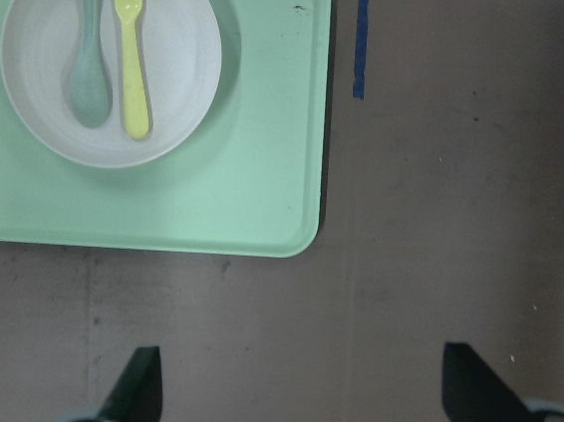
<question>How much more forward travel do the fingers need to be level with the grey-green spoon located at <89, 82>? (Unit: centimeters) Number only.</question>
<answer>27.9</answer>
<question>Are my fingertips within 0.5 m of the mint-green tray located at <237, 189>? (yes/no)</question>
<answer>Yes.</answer>
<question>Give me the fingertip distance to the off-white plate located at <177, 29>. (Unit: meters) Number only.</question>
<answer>0.344</answer>
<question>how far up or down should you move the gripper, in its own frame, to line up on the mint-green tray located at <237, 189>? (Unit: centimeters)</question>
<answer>up 3.0</answer>
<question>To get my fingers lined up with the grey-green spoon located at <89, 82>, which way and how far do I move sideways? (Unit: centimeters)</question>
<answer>left 17.7</answer>
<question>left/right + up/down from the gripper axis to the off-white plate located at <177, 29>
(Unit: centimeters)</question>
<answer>left 9.4, up 17.7</answer>
